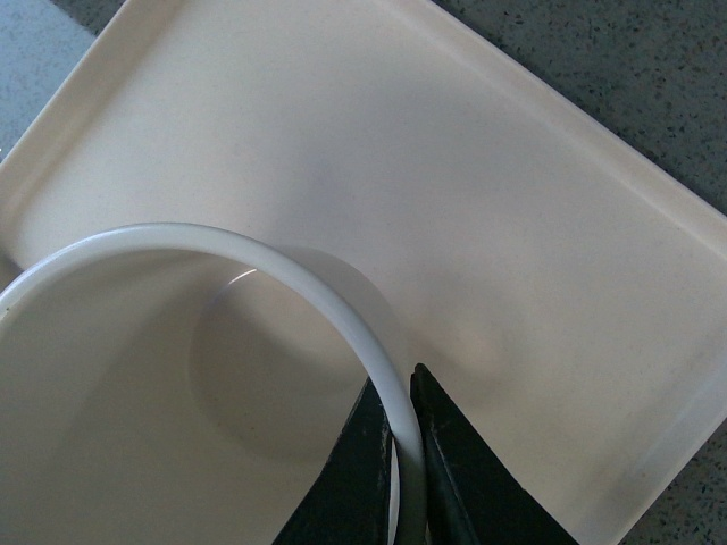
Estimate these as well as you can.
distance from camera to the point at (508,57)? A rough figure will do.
7 in from the camera.
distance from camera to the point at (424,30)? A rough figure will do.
8 in from the camera.
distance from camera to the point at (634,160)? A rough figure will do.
7 in from the camera.
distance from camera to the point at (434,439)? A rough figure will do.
3 in from the camera.
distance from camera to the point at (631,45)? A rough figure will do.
8 in from the camera.
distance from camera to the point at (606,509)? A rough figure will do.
7 in from the camera.
